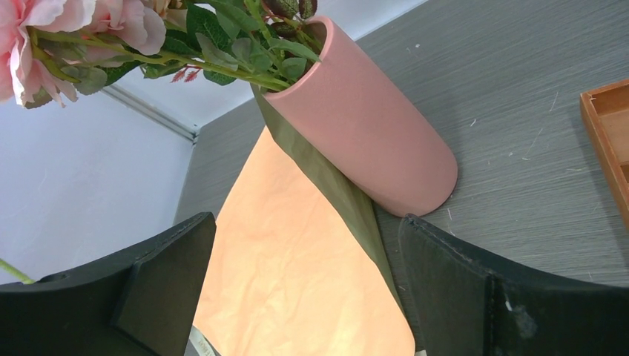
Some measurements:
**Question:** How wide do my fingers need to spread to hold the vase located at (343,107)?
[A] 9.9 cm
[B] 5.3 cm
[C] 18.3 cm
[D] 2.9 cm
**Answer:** [A] 9.9 cm

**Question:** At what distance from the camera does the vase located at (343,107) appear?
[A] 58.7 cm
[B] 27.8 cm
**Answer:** [B] 27.8 cm

